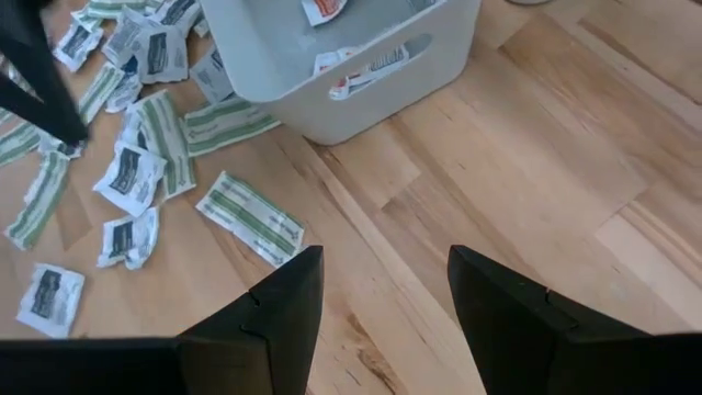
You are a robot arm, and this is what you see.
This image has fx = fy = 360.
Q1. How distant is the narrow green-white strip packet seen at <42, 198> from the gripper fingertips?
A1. Straight-line range from the fingertips to the narrow green-white strip packet seen at <42, 198>: 351mm.

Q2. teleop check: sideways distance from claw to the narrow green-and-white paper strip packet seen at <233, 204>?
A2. The lateral shift required before the jaws line up with the narrow green-and-white paper strip packet seen at <233, 204> is 98mm to the left.

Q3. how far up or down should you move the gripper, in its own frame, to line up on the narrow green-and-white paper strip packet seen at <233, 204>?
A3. For the arm to point straight at the narrow green-and-white paper strip packet seen at <233, 204>, its up/down shift in the gripper's own frame is 37mm down.

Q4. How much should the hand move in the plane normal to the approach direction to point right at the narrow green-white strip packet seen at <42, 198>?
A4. The sideways and vertical offset from the gripper's axis to the narrow green-white strip packet seen at <42, 198> is 289mm to the left and 53mm down.

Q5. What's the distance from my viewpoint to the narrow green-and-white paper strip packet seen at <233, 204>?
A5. The narrow green-and-white paper strip packet seen at <233, 204> is at a depth of 248mm.

